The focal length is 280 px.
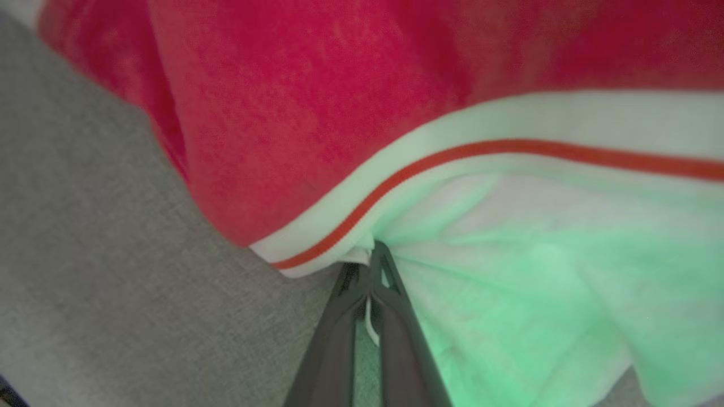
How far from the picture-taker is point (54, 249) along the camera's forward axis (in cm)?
8.3

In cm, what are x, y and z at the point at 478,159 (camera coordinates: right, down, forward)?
(3.2, -1.2, 7.6)

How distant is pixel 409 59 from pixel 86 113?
8.6cm

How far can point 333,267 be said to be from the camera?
8.8cm

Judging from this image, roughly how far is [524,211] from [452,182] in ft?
0.072

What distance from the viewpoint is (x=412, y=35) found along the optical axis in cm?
6.8

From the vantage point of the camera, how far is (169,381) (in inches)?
3.79

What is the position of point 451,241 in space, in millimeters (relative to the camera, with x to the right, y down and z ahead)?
(27, 11, 82)

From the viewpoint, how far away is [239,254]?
0.083 m

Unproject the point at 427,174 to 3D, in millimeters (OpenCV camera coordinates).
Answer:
(18, -8, 77)

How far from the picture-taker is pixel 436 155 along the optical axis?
7.5 cm

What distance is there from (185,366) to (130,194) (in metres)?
0.061

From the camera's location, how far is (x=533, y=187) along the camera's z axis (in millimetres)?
77

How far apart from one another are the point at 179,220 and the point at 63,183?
35mm

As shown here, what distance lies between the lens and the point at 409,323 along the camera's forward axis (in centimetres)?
6.4

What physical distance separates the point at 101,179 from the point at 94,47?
0.114 feet

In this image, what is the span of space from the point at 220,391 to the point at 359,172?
92 mm

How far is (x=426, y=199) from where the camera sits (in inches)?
3.10
